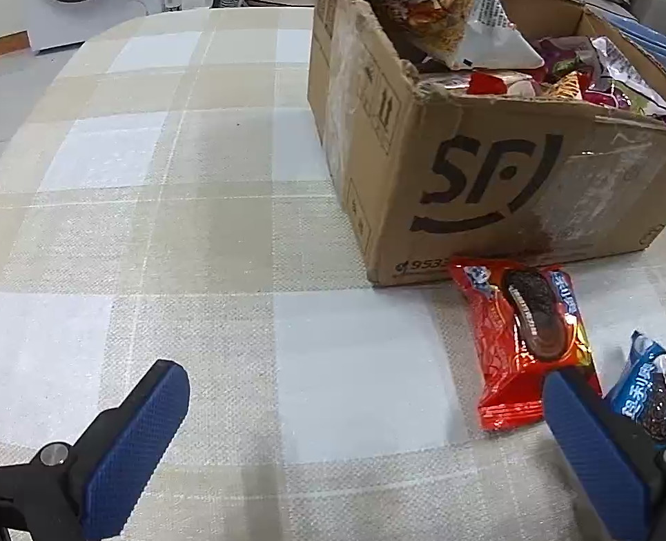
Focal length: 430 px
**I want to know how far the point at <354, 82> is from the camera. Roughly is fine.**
21cm

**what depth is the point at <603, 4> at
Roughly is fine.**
163cm

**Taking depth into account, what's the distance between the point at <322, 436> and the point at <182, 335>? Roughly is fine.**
9cm

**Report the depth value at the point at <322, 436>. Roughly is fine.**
19cm

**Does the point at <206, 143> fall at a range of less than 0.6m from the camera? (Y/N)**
Y

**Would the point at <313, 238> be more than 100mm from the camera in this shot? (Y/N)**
Y

